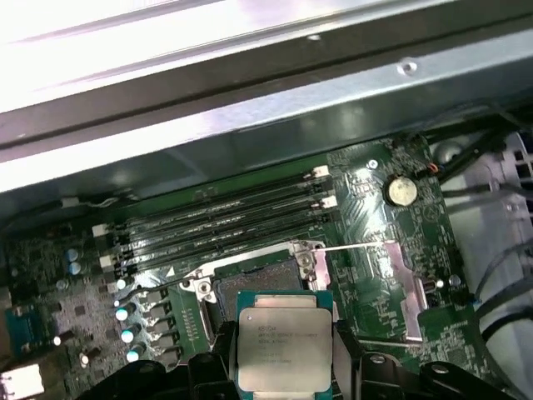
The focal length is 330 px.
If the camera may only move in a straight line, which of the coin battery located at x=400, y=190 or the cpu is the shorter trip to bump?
the cpu
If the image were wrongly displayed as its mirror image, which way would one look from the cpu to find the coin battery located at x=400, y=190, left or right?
left
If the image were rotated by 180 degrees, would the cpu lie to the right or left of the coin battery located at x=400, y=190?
right
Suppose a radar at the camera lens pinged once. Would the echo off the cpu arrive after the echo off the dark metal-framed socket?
no
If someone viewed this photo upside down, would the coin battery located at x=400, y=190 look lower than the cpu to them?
yes
